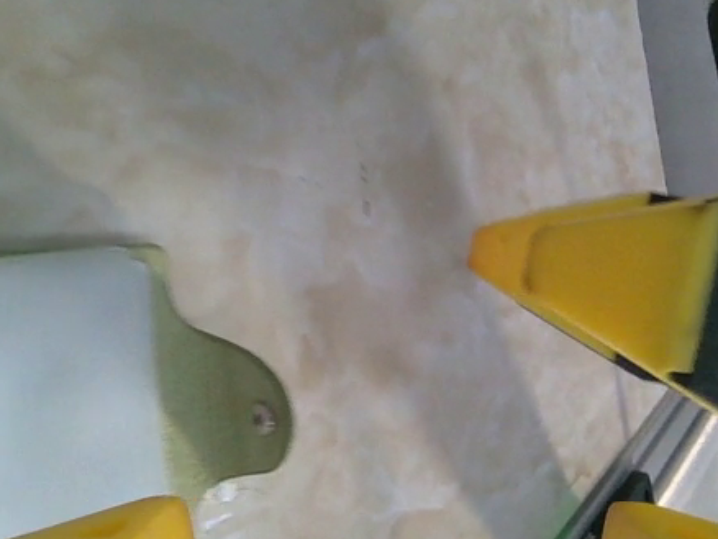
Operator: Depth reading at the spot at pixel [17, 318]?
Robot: I'd say 16.7cm.
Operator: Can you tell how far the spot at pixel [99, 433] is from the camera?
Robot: It's about 18.0cm away.
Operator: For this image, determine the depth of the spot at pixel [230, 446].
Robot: The spot at pixel [230, 446] sits about 21.4cm away.
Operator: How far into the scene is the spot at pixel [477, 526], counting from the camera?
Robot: Around 30.8cm.
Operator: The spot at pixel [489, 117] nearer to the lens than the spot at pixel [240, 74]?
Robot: No
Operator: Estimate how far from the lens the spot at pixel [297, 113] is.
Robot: I'd estimate 24.4cm.
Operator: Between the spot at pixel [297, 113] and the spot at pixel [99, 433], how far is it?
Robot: approx 13.1cm
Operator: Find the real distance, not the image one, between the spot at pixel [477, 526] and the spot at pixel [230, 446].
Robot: Roughly 15.4cm in a straight line.
